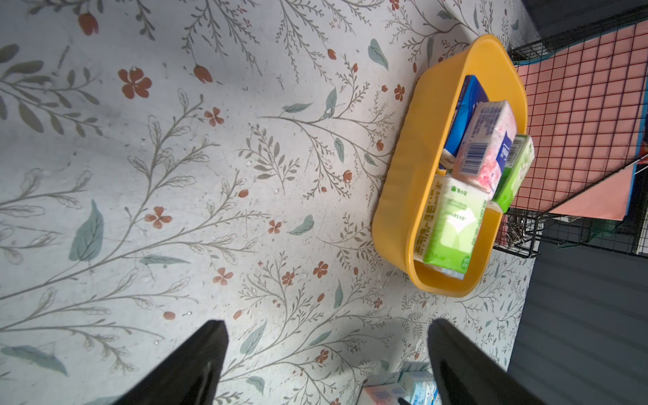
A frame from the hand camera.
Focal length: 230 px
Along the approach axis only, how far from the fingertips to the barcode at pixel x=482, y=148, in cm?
13.9cm.
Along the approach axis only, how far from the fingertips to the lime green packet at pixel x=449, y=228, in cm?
9.7cm.
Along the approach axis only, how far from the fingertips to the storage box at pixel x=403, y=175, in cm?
15.0cm.
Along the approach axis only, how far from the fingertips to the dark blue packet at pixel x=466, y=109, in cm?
16.8cm.
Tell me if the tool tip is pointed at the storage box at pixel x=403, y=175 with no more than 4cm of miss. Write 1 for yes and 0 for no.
0
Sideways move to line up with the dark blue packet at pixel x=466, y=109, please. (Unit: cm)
13.6cm to the right.
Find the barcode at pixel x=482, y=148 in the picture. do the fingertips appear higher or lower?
Lower.
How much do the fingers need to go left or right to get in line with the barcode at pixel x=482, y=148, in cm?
14.2cm to the right.
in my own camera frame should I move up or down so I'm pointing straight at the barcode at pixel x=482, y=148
Up.
